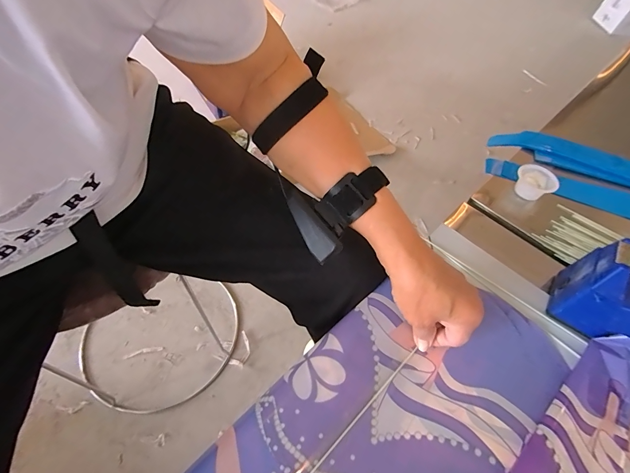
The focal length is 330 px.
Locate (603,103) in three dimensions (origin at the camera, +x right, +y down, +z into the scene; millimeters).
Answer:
(865, -398, 983)

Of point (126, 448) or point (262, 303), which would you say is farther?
point (262, 303)

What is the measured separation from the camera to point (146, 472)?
63.2 centimetres

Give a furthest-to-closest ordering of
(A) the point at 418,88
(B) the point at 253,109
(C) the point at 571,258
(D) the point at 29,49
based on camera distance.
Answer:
(A) the point at 418,88 → (C) the point at 571,258 → (B) the point at 253,109 → (D) the point at 29,49

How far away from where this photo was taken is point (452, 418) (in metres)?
0.303

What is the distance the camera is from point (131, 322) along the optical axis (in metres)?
0.788

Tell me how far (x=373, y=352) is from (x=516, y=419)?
0.144 metres

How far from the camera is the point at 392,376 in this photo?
0.325 m

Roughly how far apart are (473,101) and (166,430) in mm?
1556

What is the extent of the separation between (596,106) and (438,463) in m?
1.198

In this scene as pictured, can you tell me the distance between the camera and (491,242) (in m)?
0.436

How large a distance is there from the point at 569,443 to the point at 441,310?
0.537 ft

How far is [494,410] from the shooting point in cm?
31.2

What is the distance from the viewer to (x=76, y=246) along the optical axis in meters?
0.308

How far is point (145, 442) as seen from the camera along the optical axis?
2.151ft

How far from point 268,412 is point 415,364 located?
0.151m

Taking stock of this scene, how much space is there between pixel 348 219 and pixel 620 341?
0.306 meters

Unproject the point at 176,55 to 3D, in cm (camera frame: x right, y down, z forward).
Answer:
(-9.9, -12.9, 23.5)

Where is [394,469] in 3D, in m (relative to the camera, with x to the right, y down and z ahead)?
(0.068, 0.197, 0.278)

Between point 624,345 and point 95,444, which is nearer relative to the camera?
point 624,345

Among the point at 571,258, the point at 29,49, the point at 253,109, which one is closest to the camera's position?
the point at 29,49

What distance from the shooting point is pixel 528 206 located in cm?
47.3

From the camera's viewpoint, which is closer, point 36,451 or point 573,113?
point 36,451
